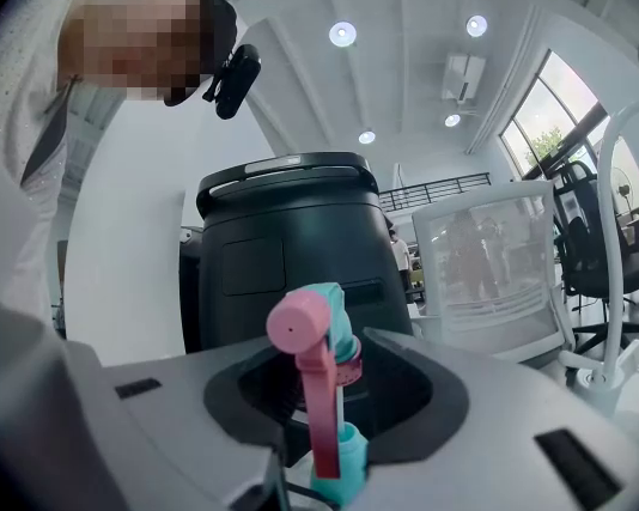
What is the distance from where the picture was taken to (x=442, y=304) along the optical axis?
44.2 centimetres

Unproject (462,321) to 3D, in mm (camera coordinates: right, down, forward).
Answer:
(401, 196, 412)

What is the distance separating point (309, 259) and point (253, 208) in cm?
18.5

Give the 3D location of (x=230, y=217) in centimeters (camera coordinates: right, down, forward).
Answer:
(-22.2, -9.2, 42.2)

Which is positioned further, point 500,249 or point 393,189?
point 393,189

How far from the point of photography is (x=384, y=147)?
5.226 metres

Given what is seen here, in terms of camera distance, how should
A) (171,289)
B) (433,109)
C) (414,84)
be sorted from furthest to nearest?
1. (433,109)
2. (414,84)
3. (171,289)

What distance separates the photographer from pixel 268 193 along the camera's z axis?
1.367ft

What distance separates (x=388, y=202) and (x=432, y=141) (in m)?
2.630

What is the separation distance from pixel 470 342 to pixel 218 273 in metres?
0.690

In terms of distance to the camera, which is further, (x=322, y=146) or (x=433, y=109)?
(x=322, y=146)

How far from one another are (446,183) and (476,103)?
2594mm

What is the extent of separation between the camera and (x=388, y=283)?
38.2cm

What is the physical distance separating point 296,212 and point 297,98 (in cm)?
529.3

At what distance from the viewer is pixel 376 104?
390.8 cm

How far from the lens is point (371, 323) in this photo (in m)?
0.356

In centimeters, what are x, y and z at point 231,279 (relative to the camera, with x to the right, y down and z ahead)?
(-19.9, 5.5, 39.2)

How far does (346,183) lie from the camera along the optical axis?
16.47 inches

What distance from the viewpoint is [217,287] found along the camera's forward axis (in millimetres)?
401

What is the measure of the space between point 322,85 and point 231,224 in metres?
5.156

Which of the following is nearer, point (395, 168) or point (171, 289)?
point (171, 289)

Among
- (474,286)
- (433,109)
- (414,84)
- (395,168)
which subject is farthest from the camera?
(395,168)

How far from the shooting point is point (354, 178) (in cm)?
42.3
